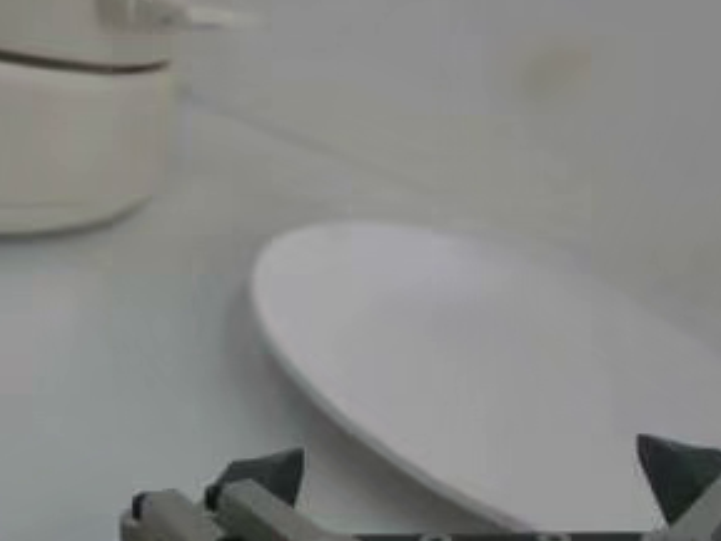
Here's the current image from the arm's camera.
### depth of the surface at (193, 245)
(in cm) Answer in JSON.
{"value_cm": 47.9}

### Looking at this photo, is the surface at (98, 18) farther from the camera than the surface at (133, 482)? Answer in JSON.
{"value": true}

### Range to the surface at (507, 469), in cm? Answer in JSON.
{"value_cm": 34.6}

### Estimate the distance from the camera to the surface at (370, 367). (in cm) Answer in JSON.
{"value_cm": 39.2}

